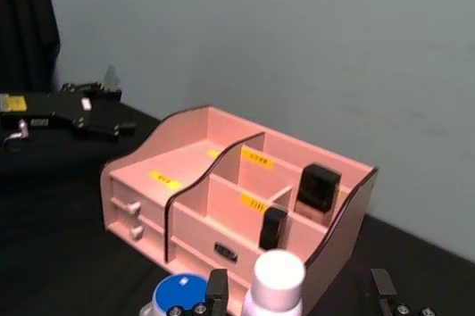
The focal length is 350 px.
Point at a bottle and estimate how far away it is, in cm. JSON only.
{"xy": [271, 307], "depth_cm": 23.6}
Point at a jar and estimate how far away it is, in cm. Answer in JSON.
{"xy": [179, 289], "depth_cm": 32.1}
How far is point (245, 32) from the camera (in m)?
0.633
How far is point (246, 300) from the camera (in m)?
0.250
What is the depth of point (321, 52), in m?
0.565
